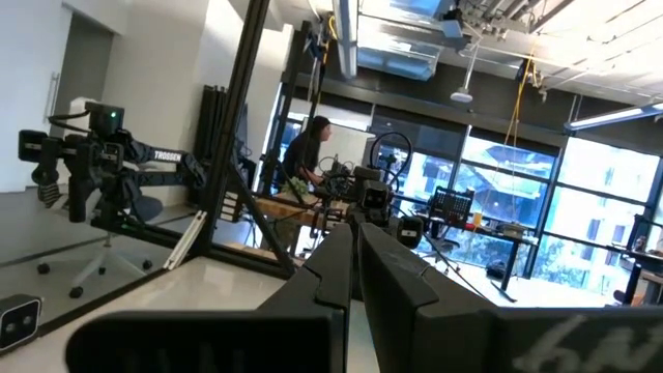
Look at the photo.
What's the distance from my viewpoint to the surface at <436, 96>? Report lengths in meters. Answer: About 4.315 meters.
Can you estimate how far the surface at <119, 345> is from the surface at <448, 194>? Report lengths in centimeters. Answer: About 430.3 centimeters.
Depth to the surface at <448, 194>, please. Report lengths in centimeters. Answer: About 408.1 centimeters.
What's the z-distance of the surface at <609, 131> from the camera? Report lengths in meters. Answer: About 4.182 meters.
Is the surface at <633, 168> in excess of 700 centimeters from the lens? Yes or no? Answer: No.
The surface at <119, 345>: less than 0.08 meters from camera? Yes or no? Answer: Yes.
